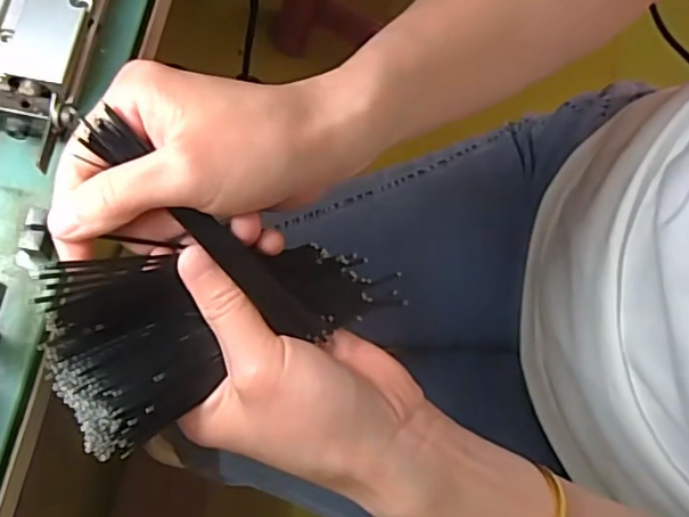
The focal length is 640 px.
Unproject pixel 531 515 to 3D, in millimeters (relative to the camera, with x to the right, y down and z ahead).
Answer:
(65, 92, 249)

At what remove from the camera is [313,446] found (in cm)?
21.9

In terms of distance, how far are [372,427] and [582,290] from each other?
0.20m

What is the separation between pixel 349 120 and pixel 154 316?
0.10 metres

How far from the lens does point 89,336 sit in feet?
0.71

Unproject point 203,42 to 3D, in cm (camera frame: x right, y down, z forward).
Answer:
(-24.6, -37.4, 108.2)

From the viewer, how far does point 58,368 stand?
0.695 ft

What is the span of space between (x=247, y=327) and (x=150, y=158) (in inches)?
2.66

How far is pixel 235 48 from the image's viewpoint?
110.0 cm

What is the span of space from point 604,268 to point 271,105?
0.741 feet

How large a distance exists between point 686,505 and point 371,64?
0.879 feet

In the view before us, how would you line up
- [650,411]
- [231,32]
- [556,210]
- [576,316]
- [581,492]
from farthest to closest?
[231,32]
[556,210]
[576,316]
[650,411]
[581,492]

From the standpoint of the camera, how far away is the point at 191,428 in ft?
0.79

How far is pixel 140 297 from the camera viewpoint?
9.07 inches

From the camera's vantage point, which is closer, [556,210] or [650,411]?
[650,411]

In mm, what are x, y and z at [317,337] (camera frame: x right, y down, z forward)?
(-11, 30, 243)

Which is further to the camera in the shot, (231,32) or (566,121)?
(231,32)

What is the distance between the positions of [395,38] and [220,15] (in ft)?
2.98

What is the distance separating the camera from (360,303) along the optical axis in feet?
0.89

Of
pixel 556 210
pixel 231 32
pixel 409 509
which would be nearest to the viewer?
pixel 409 509

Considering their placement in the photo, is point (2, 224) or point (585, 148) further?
point (585, 148)

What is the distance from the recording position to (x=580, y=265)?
15.26 inches

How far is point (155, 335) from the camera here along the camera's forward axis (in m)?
0.23
